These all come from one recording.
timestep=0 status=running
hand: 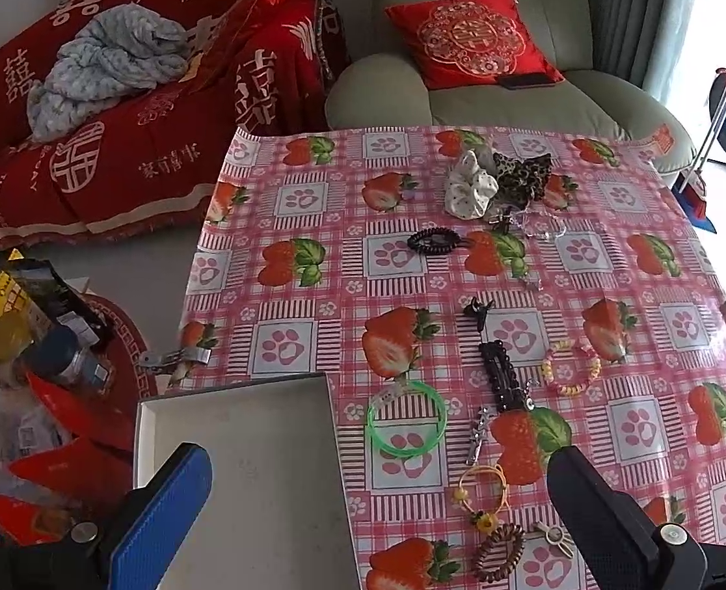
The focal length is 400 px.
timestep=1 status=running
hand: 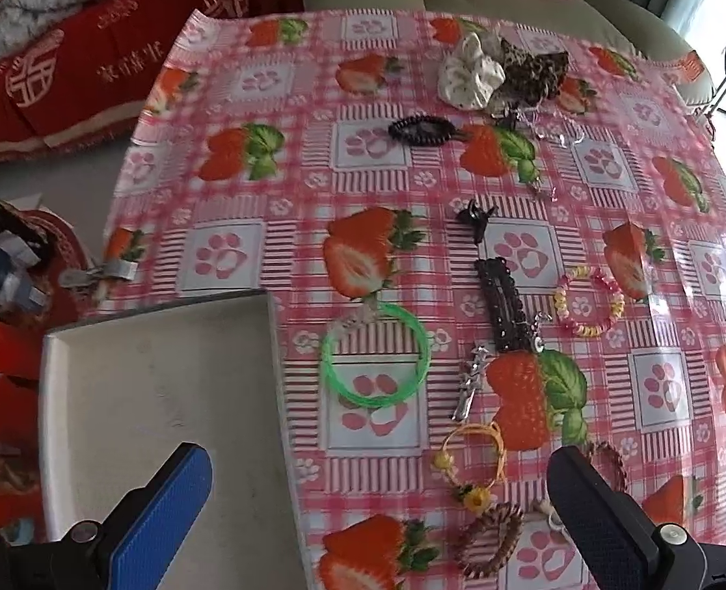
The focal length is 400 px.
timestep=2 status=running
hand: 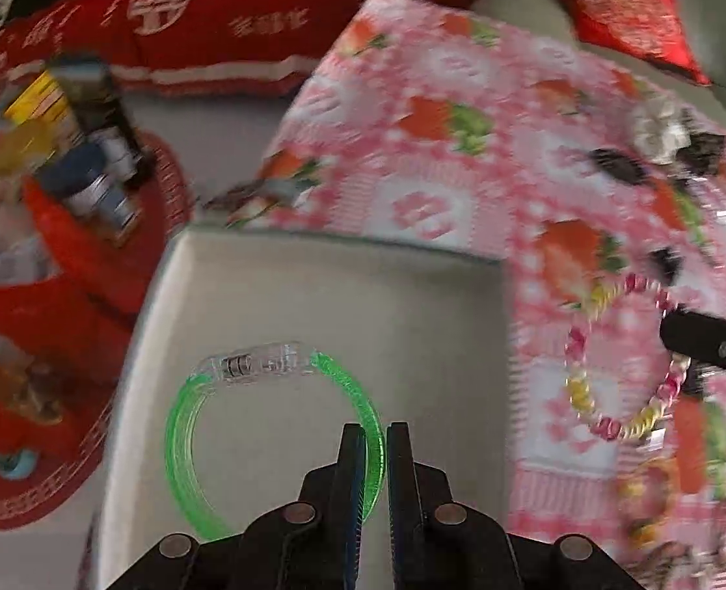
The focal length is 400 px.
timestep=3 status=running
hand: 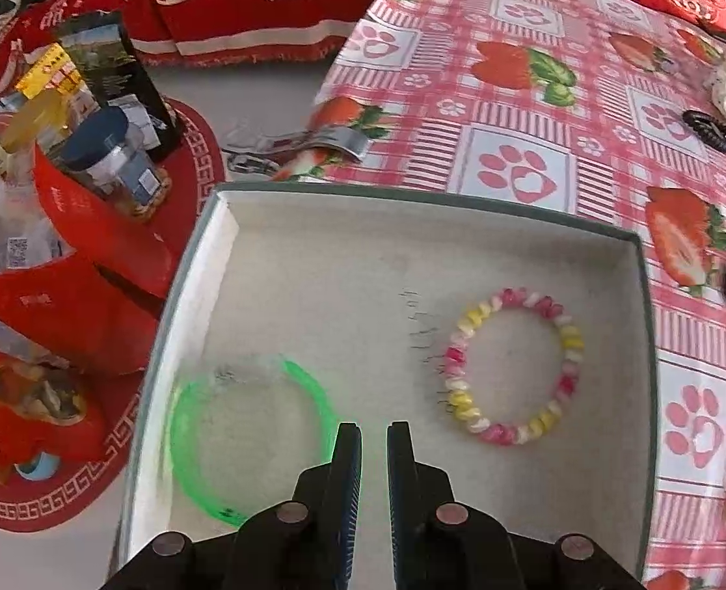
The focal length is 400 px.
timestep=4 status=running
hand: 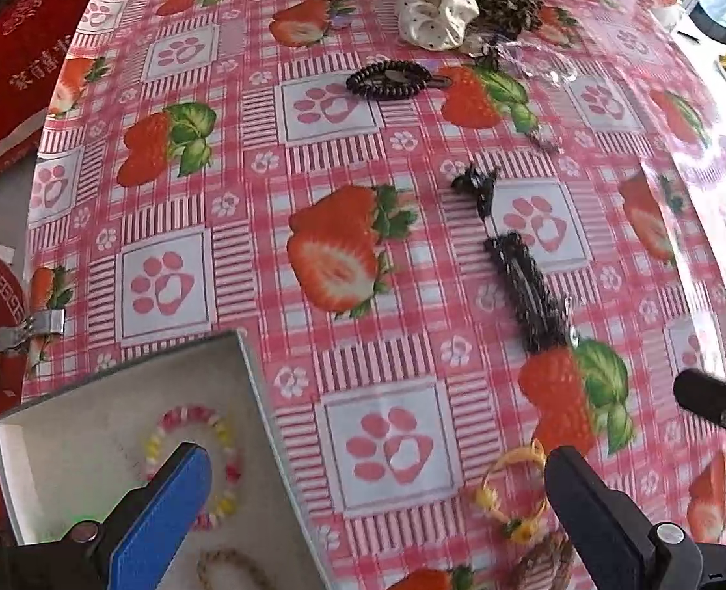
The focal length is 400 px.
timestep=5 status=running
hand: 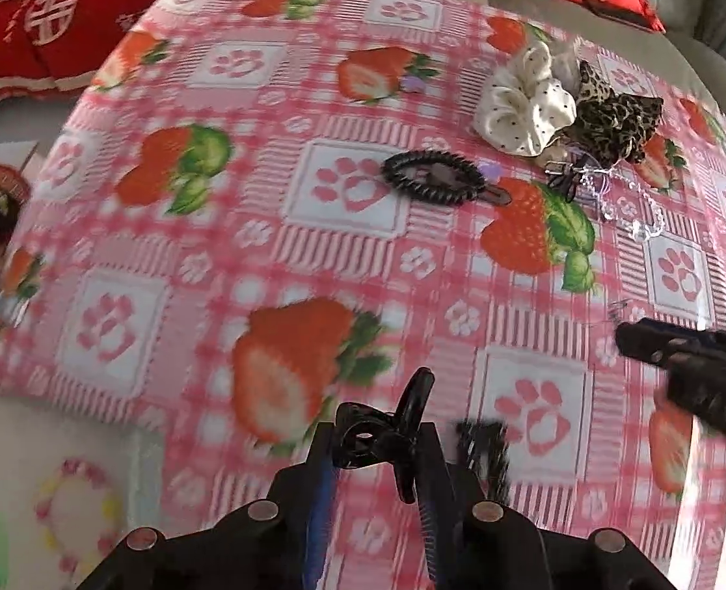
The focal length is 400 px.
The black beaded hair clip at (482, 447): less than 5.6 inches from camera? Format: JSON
{"estimate": false}

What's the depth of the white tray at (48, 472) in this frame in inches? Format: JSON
{"estimate_in": 6.6}

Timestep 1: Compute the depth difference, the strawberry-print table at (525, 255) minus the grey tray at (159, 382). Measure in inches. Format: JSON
{"estimate_in": 1.7}

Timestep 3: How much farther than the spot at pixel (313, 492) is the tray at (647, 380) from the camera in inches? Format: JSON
{"estimate_in": 2.0}

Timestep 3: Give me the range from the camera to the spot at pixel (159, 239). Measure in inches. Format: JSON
{"estimate_in": 17.4}

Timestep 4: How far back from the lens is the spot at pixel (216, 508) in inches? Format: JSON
{"estimate_in": 7.7}

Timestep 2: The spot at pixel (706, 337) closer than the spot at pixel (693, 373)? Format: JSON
{"estimate": true}

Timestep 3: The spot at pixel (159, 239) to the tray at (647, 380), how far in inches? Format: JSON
{"estimate_in": 19.3}

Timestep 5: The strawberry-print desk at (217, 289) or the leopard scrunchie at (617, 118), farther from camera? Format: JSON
{"estimate": "leopard scrunchie"}

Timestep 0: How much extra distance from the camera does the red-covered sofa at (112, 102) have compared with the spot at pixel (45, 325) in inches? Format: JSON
{"estimate_in": 21.6}

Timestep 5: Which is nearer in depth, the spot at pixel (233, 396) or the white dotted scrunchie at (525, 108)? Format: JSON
{"estimate": "spot at pixel (233, 396)"}

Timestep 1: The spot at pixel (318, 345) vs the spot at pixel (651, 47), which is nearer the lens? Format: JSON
{"estimate": "spot at pixel (318, 345)"}

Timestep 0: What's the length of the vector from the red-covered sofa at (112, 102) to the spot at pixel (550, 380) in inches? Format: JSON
{"estimate_in": 62.4}

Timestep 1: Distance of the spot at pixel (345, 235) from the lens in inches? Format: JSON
{"estimate_in": 13.1}

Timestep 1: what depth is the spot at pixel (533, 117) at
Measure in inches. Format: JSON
{"estimate_in": 15.3}

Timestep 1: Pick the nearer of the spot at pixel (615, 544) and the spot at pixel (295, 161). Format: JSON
{"estimate": "spot at pixel (615, 544)"}

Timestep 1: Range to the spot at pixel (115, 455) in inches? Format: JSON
{"estimate_in": 10.1}

